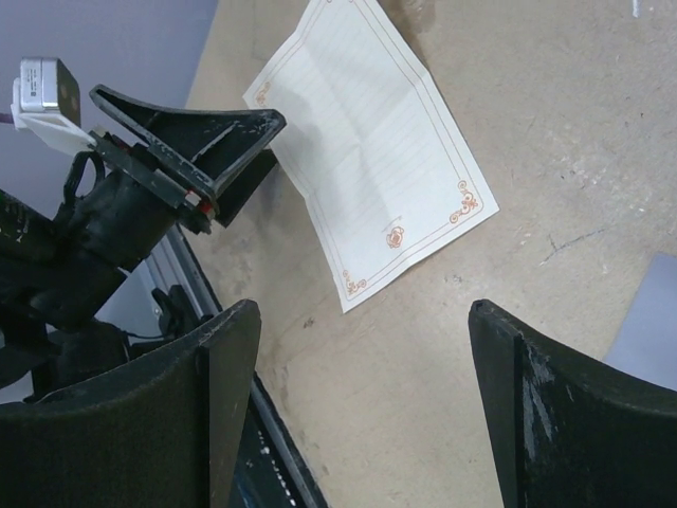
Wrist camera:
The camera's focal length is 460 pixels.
Prompt: distance from camera to the spot at pixel (161, 66)? A rough figure will do.
Response: 57 centimeters

Prompt: Please determine how far apart the spot at pixel (481, 481) and the spot at pixel (161, 66) are. A rough figure will do.
Response: 56 centimeters

Prompt: I want to know how far the spot at pixel (268, 346) is from the camera. A rough figure will do.
Response: 43 centimeters

Prompt: Along the camera's optical axis, how much farther is the spot at pixel (380, 428) than the spot at pixel (481, 481)? A rough figure will do.
Response: 6 centimeters

Prompt: Is the spot at pixel (180, 228) nearer to the point the photo was taken from than the spot at pixel (97, 87)?
Response: no

